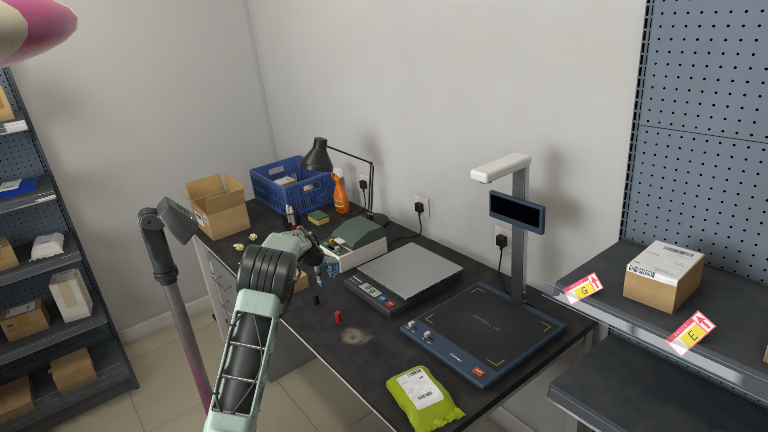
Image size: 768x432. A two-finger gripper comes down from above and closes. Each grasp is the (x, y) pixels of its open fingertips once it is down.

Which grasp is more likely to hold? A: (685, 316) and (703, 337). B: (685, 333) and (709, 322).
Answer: B

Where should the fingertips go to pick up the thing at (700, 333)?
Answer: [[677, 321], [721, 336]]

